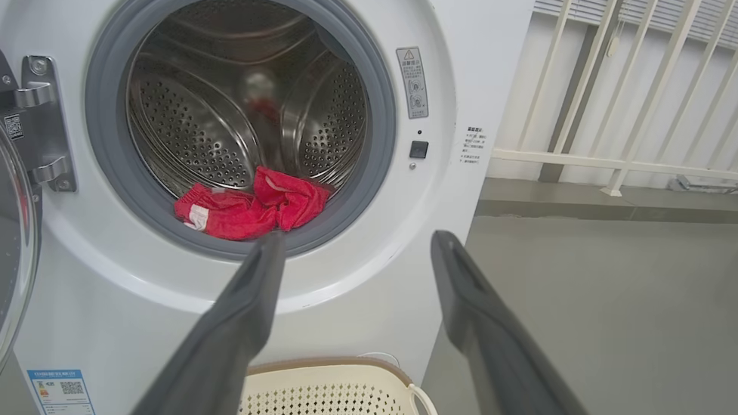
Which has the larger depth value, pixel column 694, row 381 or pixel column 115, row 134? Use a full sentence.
For pixel column 694, row 381 versus pixel column 115, row 134, the deeper object is pixel column 694, row 381.
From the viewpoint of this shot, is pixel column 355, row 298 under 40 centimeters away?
no
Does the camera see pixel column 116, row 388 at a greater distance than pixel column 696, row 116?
no
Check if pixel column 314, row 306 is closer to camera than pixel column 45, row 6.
no
